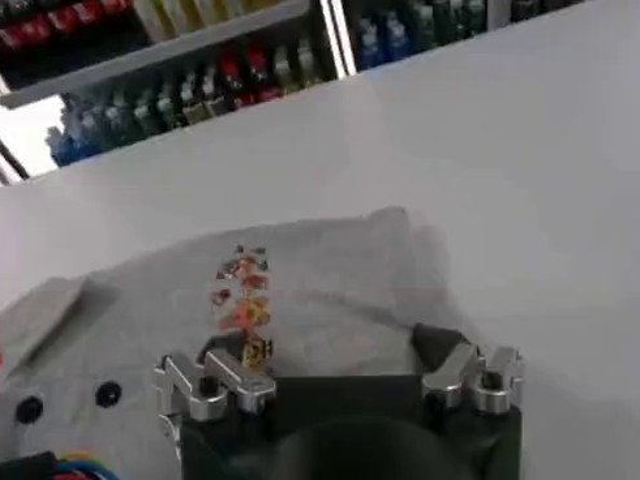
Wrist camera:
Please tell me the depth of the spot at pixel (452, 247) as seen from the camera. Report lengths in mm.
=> 274 mm.
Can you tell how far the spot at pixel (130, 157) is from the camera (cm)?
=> 49.9 cm.
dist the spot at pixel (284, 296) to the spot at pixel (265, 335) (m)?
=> 0.027 m.
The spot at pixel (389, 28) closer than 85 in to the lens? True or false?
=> True.
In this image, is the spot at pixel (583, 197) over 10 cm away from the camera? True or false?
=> True.
